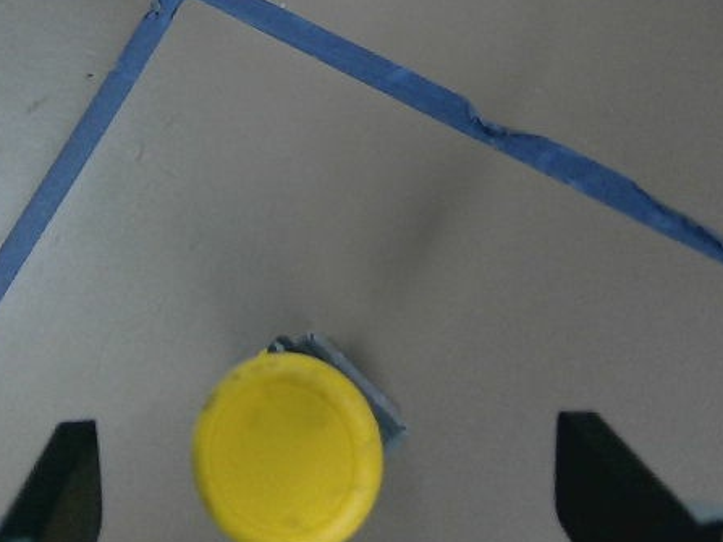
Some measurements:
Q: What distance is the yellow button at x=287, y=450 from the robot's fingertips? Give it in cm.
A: ~1.4 cm
